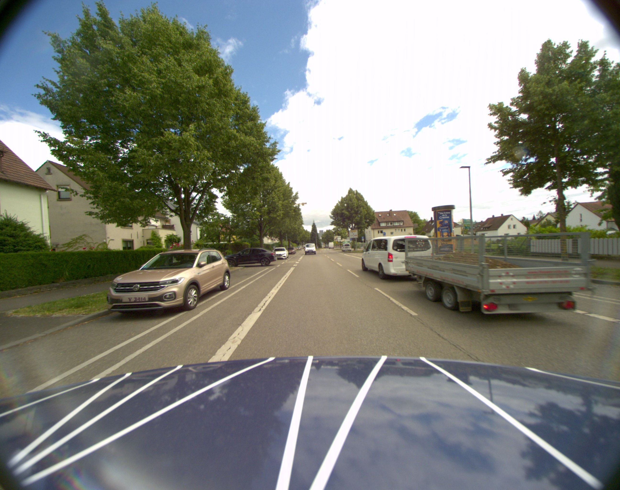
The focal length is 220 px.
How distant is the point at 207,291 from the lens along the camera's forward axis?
6.46m

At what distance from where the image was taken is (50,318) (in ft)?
17.6

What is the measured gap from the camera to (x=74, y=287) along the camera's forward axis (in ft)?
29.7

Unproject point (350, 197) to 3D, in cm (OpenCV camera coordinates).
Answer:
(767, -982, 4242)

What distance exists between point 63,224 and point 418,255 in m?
33.6

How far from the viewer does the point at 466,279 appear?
13.6ft

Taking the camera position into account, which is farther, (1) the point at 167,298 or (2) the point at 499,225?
(2) the point at 499,225

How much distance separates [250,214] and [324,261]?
9.54 meters

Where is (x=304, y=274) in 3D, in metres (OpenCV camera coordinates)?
(-0.41, 1.56, 12.51)

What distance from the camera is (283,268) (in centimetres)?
1649

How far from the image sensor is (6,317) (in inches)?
218

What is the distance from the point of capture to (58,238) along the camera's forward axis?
2292 centimetres

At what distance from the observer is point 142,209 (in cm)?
884

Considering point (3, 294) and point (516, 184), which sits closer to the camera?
point (3, 294)

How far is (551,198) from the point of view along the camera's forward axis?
9.34 m

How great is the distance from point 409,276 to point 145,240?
109ft

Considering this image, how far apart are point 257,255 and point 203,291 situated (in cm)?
1149

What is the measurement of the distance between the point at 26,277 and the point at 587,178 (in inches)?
841

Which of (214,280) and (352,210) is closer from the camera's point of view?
(214,280)

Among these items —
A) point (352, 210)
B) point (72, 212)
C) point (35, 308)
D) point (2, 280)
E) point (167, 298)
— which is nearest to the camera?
point (167, 298)

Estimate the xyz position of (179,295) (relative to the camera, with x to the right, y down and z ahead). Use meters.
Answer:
(-3.09, 1.13, 5.11)

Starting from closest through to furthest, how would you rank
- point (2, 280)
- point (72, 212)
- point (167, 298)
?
1. point (167, 298)
2. point (2, 280)
3. point (72, 212)

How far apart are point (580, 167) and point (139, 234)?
38290mm
